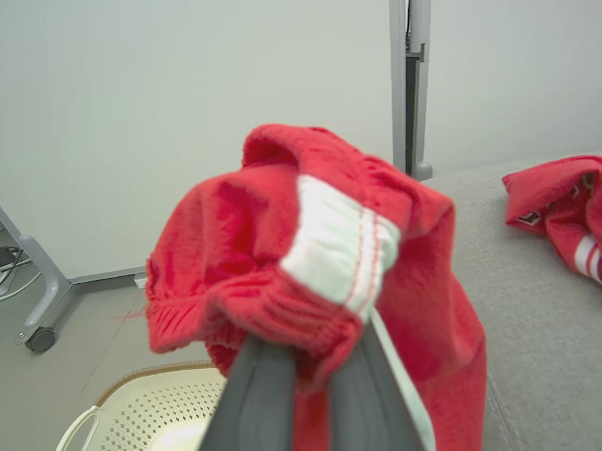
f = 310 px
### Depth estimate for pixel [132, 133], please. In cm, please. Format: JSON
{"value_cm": 66.4}

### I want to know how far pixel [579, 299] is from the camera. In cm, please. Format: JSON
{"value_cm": 22.9}

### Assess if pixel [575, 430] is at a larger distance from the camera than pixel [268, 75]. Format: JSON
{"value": false}

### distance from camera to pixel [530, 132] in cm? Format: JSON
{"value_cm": 68.2}

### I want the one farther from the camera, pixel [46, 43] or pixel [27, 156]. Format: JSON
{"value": "pixel [27, 156]"}

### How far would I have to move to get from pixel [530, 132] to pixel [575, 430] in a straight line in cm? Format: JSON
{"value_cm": 72.0}

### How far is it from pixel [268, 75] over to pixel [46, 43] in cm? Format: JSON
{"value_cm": 41.2}

